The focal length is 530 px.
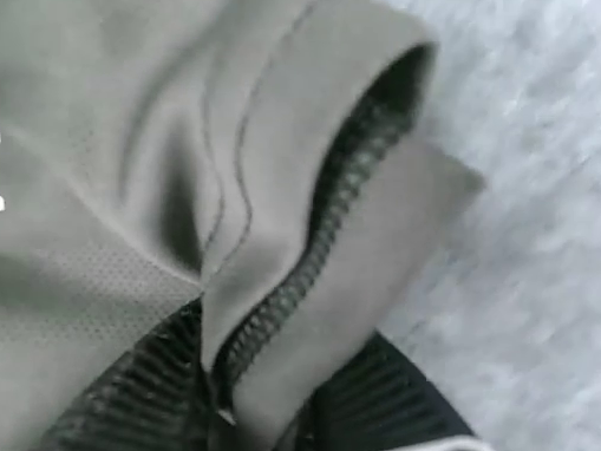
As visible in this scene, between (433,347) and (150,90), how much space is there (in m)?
0.09

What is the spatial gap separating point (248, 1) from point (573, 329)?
102mm

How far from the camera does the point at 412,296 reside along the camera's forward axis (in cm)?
12.4

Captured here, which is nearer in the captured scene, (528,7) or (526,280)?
(528,7)

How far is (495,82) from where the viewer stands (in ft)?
0.33

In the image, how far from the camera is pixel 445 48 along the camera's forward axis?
9.9 centimetres

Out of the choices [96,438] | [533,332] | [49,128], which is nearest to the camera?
[96,438]

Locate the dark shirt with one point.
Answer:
[291,208]

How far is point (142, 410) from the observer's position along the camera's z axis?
9.0 centimetres

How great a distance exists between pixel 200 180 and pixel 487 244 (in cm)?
6.3

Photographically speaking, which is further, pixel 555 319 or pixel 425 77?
pixel 555 319

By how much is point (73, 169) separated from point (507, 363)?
108 mm

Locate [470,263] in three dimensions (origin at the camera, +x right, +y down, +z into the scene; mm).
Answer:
(38, 9, 119)

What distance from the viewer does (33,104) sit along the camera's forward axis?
103 millimetres

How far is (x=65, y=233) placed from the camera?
11.5 centimetres

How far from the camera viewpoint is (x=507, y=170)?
10.9cm

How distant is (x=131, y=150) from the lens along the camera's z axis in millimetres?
103

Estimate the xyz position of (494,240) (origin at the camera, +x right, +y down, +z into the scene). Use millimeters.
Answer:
(42, 3, 116)
